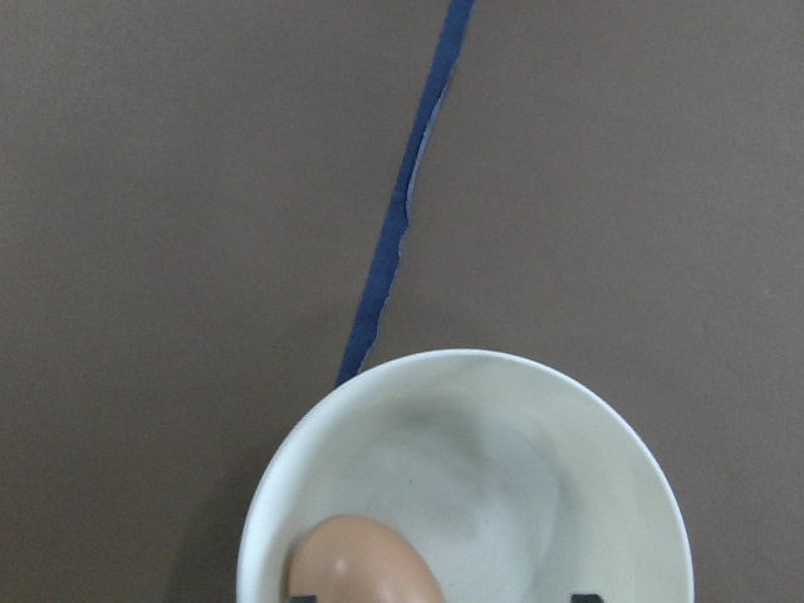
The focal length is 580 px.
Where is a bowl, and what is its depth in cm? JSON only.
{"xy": [503, 426], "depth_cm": 20.4}
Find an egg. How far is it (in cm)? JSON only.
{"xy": [364, 563], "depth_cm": 16.8}
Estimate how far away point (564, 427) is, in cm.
18.5
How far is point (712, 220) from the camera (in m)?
0.225
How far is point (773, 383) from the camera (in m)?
0.213
